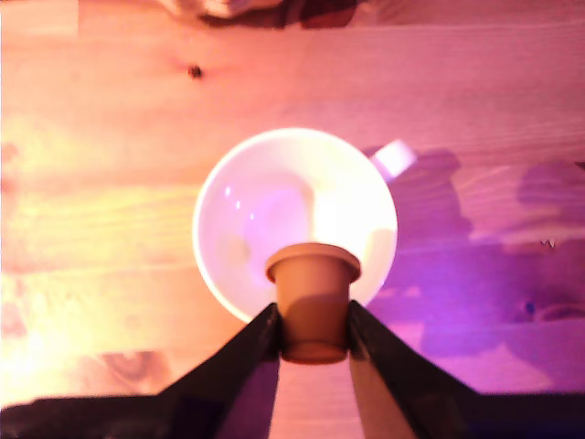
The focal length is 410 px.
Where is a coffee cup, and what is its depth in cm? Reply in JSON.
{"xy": [274, 219], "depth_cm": 23.9}
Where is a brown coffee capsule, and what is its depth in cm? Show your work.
Location: (312, 302)
Opposite edges: (313, 242), (313, 363)
Apparent size = 363 - 242 = 121 px
Physical size ≈ 3.3 cm
Distance = focal length · physical size / apparent size = 410 · 3.3 / 121 = 11.2 cm
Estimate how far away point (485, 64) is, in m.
0.263
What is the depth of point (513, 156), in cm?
25.5
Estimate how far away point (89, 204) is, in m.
0.246
